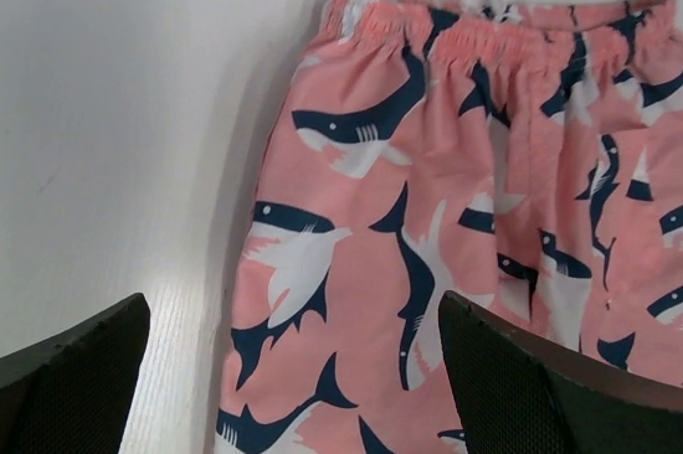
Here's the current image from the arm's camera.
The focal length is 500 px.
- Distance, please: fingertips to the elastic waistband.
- around 11.5 in
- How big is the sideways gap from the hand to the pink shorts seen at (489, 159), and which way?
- 5.0 in right
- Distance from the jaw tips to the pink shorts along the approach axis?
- around 6.3 in
